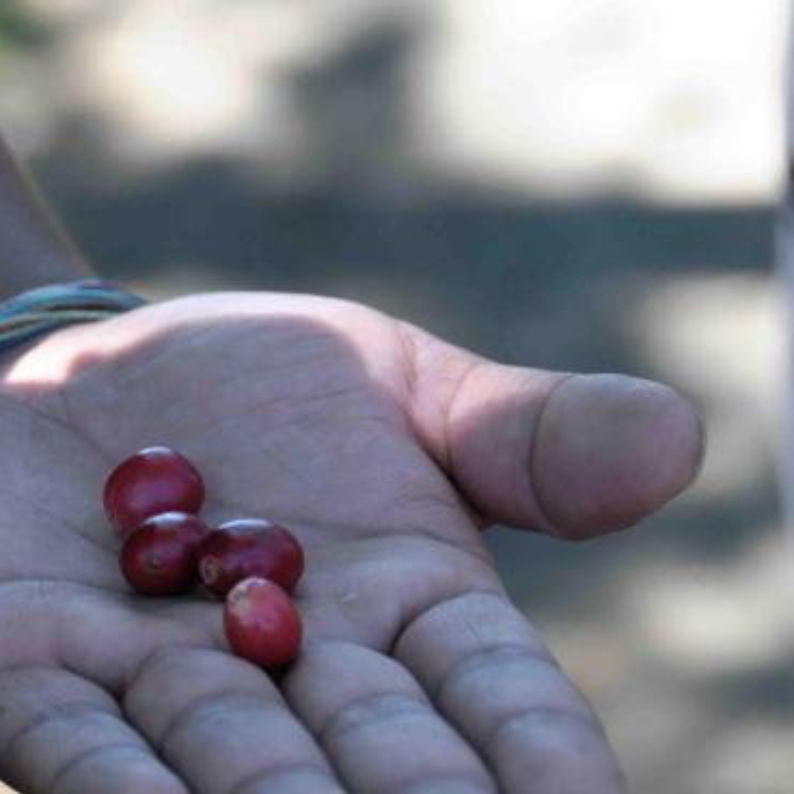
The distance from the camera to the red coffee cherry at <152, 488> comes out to 0.600 m.
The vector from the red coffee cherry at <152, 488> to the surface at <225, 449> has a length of 0.026 m.
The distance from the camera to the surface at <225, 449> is 0.622 m.
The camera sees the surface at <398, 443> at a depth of 0.597 m.
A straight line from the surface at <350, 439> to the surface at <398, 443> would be 0.008 m long.
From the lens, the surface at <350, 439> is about 0.601 m away.
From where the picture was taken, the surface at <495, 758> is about 0.524 m away.
